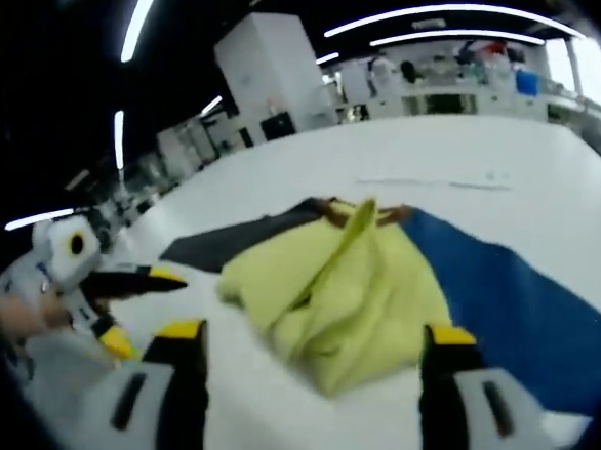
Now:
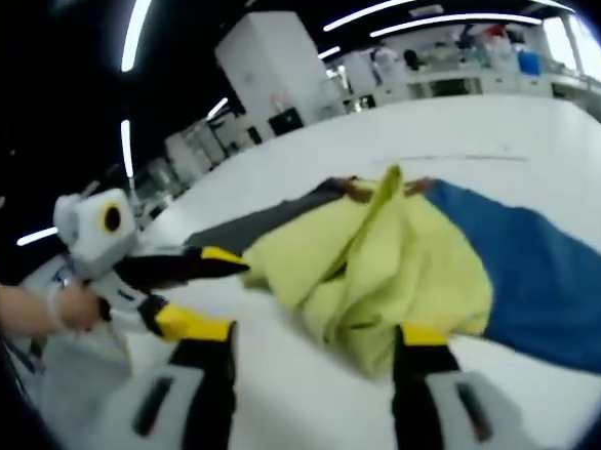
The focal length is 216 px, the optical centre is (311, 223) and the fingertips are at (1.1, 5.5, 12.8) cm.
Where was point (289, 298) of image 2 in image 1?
[260, 322]
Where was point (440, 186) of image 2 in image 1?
[417, 215]
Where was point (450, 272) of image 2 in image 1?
[416, 307]
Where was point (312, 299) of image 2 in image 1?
[280, 325]
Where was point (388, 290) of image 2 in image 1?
[353, 321]
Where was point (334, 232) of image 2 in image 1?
[308, 257]
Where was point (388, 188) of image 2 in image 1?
[361, 221]
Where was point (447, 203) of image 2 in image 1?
[422, 234]
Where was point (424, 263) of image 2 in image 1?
[390, 297]
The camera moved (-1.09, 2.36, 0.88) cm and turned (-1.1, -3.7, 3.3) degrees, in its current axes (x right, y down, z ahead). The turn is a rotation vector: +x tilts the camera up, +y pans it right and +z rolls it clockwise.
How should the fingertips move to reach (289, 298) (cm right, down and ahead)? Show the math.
In image 1: (260, 322)
Lens distortion: too large to triangulate
Estimated depth ≈ 16.1 cm
Right of the camera ≈ -1.7 cm
Down from the camera ≈ 5.9 cm
From the fingertips = (right, down, depth) - fingertips = (-1.7, 5.9, 16.1) - (1.1, 5.5, 12.8) = (-2.8, 0.4, 3.3) cm
Would closing now pinch that exact spot? no
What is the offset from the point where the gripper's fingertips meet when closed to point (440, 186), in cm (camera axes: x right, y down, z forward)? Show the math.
In image 1: (417, 215)
Lens distortion: too large to triangulate
Estimated depth ≈ 23.6 cm
Right of the camera ≈ 16.4 cm
Down from the camera ≈ -4.7 cm
From the fingertips = (right, down, depth) - fingertips = (16.4, -4.7, 23.6) - (1.1, 5.5, 12.8) = (15.3, -10.2, 10.8) cm
Would closing now pinch that exact spot? no
